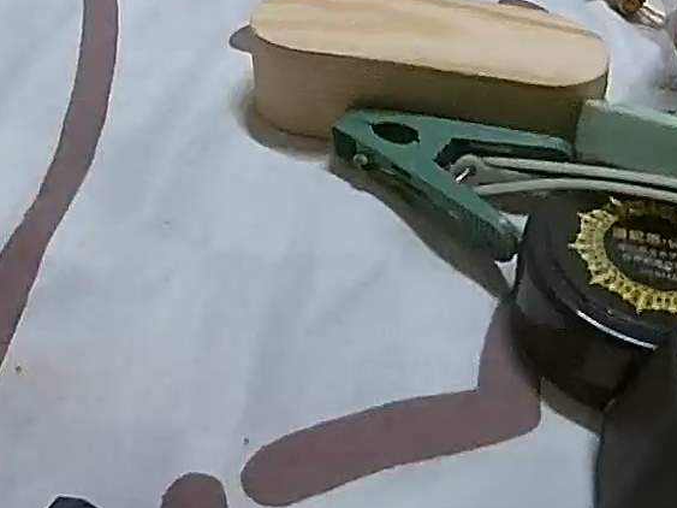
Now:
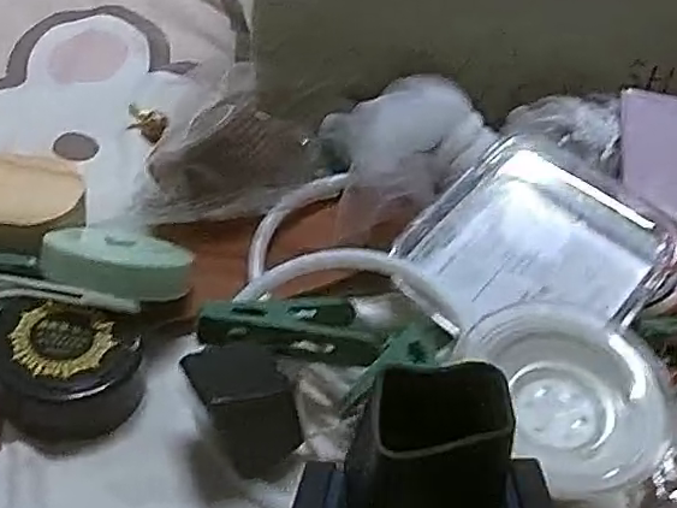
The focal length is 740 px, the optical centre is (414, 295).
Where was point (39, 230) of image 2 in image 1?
[567, 95]
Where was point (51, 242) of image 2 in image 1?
[605, 111]
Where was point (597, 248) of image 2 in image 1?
out of view
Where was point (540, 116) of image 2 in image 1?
out of view
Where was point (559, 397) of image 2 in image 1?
out of view
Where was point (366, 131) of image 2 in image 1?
out of view
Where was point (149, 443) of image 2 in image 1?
out of view
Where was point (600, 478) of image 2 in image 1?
out of view
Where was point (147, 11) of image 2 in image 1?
out of view
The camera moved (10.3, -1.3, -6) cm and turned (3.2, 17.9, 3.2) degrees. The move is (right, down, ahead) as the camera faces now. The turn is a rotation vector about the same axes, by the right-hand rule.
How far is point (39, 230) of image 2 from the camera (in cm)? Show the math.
In image 1: (567, 95)
Lens distortion: too large to triangulate
Estimated depth ≈ 21.9 cm
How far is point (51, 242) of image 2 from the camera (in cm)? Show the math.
In image 1: (605, 111)
Lens distortion: too large to triangulate
Estimated depth ≈ 20.4 cm
